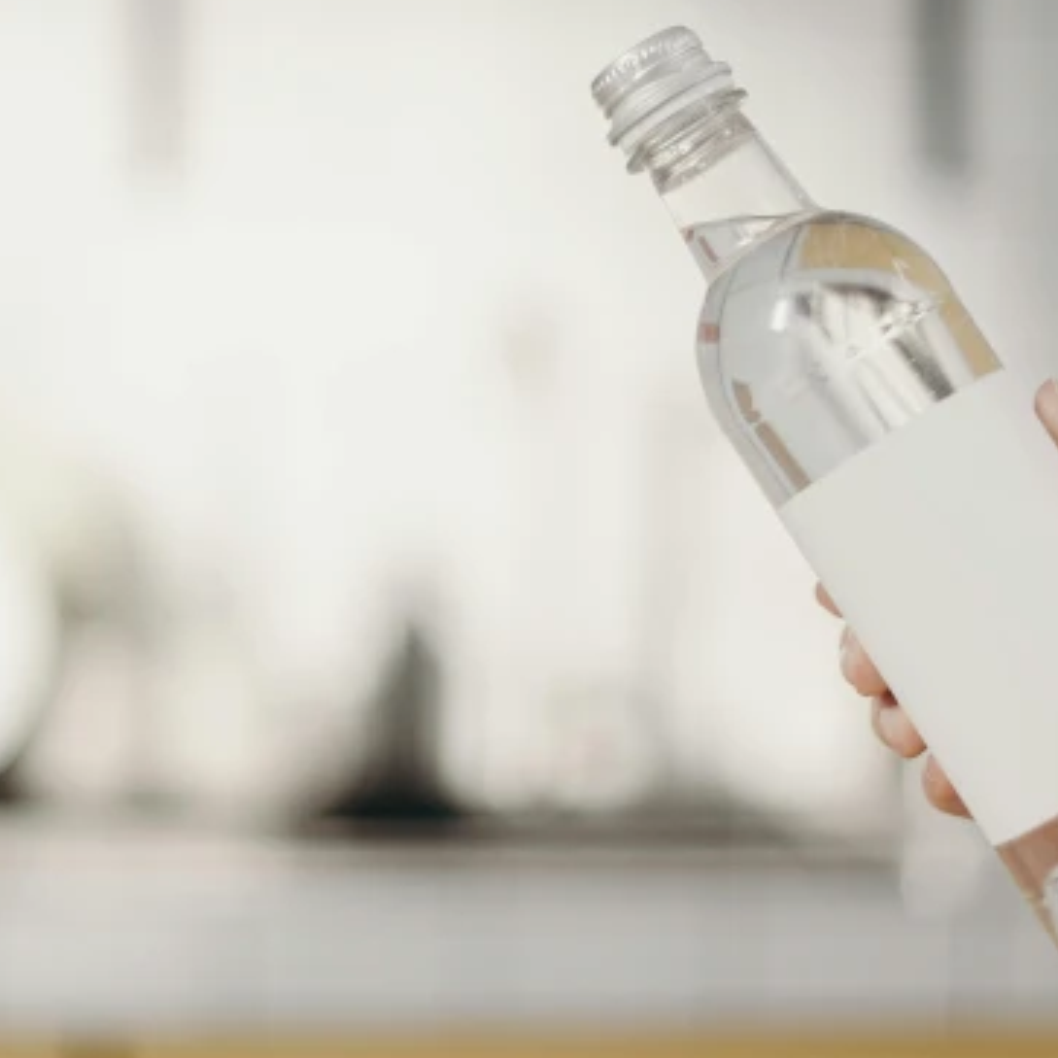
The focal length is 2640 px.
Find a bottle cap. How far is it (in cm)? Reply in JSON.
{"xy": [657, 83], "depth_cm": 57.7}
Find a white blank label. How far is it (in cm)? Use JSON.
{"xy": [1004, 610], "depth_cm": 55.8}
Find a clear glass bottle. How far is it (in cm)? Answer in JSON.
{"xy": [954, 537], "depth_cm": 56.0}
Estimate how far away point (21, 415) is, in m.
1.406
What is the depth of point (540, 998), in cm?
115.4
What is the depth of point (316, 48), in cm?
140.6
